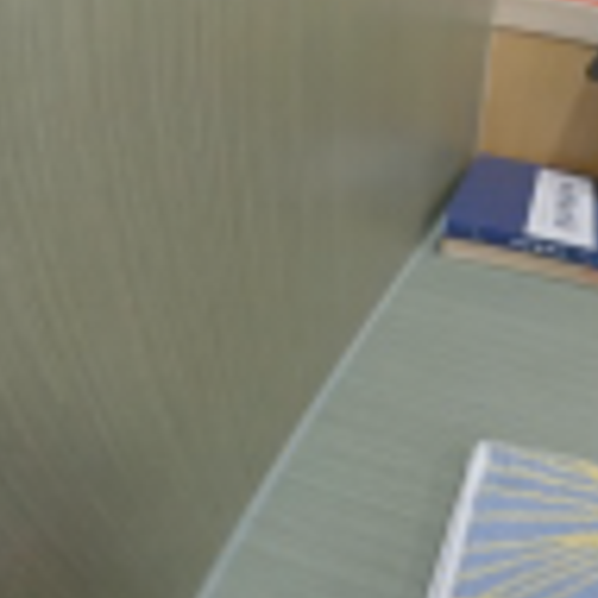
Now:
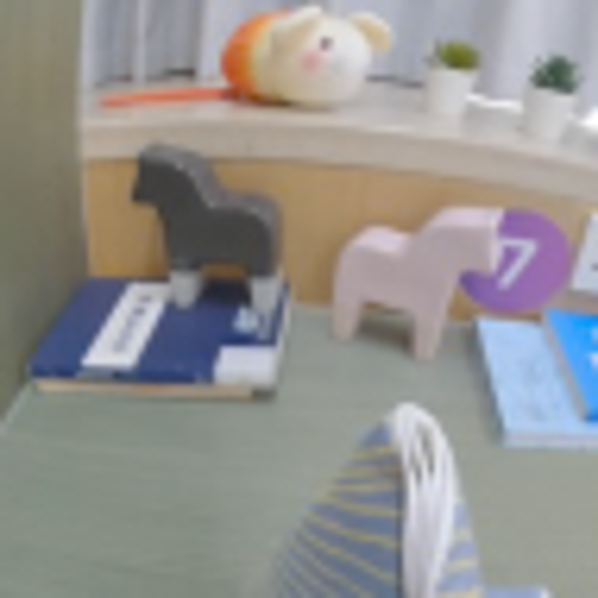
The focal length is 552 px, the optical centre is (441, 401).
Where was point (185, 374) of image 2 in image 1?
out of view
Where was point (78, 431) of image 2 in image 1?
[516, 308]
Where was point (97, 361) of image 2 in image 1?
[543, 234]
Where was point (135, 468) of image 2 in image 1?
out of view
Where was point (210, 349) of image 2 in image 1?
out of view
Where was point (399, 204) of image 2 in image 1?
out of view
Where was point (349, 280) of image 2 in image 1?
out of view
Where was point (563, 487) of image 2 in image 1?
out of view
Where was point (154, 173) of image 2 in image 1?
out of view
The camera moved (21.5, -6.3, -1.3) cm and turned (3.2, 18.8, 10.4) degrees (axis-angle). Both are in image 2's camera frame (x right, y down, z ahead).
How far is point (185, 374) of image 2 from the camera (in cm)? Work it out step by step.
In image 1: out of view, so can't triangulate
Depth by eye: about 41.0 cm
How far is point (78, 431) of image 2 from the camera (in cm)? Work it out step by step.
In image 1: (516, 308)
Lens distortion: too large to triangulate
Depth by eye: about 37.6 cm
